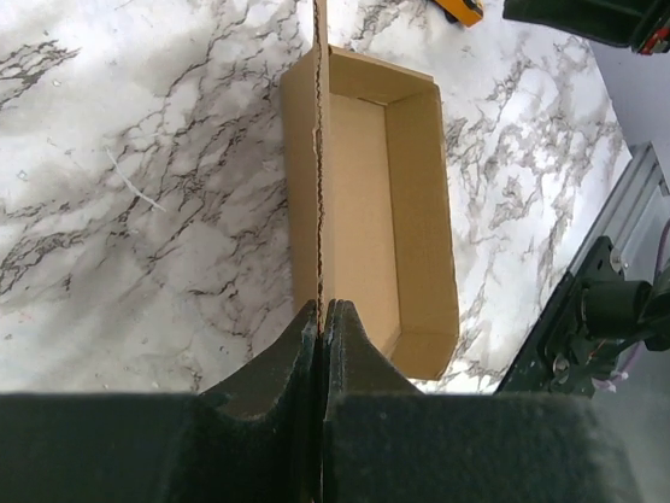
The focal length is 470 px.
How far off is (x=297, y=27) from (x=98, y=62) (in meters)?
0.13

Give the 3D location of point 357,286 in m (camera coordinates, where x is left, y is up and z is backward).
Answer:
(-0.016, -0.024, -0.326)

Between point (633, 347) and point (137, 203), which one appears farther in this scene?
point (633, 347)

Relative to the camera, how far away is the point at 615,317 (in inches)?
18.34

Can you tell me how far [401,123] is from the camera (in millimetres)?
340

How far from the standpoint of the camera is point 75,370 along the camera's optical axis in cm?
22.7

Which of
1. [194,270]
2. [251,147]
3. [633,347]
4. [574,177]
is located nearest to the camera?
[194,270]

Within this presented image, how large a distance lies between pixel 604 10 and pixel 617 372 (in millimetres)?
434

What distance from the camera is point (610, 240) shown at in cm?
56.2

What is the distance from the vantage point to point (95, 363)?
0.23 meters

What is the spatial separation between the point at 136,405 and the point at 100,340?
228 mm

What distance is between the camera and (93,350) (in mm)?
233

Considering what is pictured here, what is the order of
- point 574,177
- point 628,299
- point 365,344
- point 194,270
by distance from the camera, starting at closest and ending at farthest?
point 365,344 < point 194,270 < point 628,299 < point 574,177

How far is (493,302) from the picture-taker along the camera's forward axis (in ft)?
1.39

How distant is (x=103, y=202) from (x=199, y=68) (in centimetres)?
9.6

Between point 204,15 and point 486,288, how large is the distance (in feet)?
1.01

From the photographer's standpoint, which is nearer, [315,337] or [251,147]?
[315,337]

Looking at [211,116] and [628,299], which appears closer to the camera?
[211,116]

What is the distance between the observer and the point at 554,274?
492 mm

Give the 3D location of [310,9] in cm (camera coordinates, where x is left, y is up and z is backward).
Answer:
(1.7, 16.7, -32.5)

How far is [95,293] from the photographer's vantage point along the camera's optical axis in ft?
0.77

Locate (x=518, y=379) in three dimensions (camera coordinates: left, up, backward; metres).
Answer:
(-0.174, -0.121, -0.440)

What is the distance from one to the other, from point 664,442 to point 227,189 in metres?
0.68
